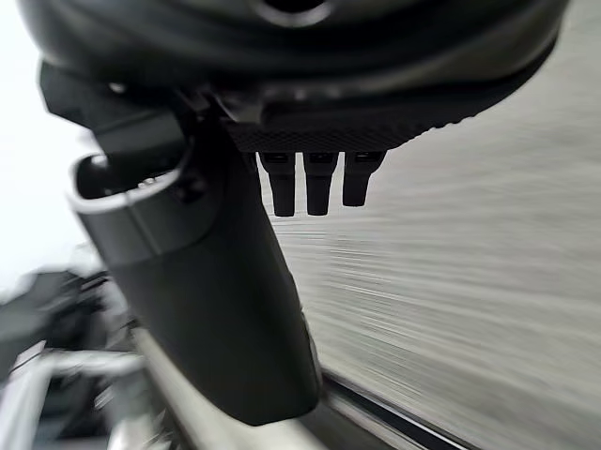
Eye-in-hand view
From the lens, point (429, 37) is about 4.3 cm away.
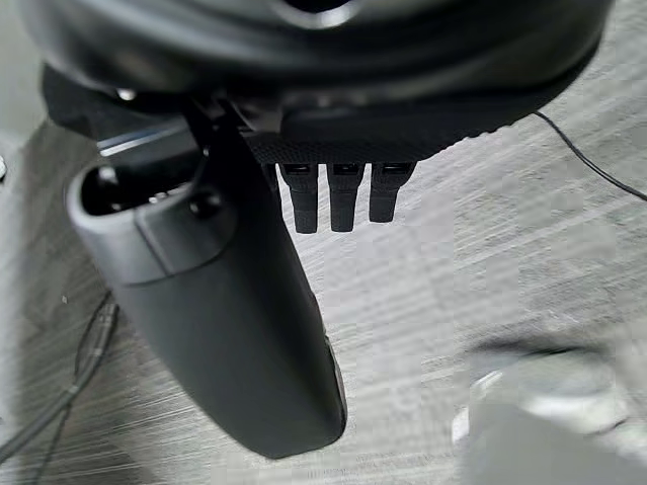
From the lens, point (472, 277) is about 56.9 cm away.
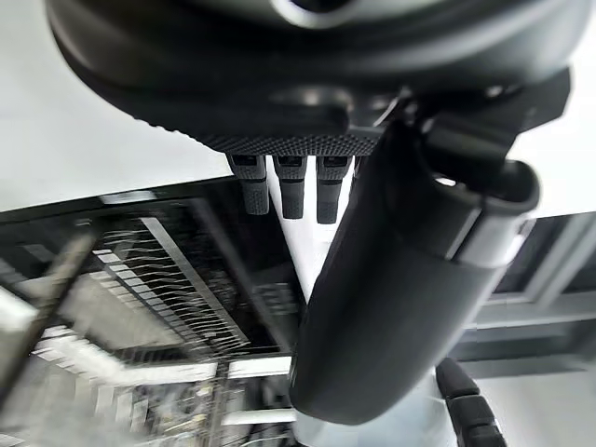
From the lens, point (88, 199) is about 37.8 cm away.
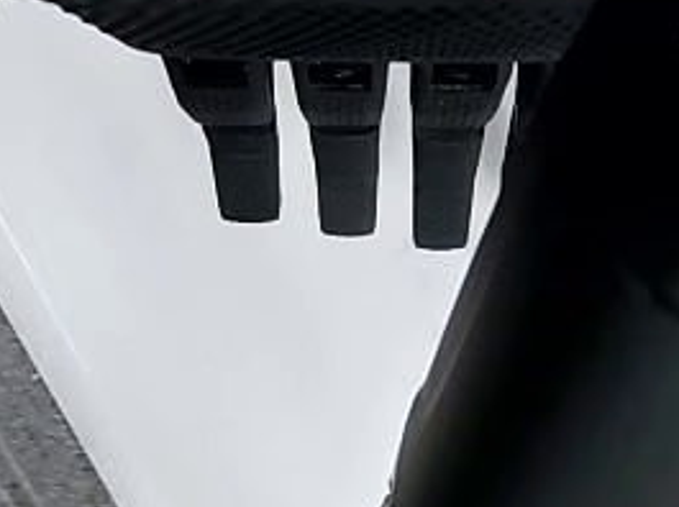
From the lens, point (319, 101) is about 12.6 cm away.
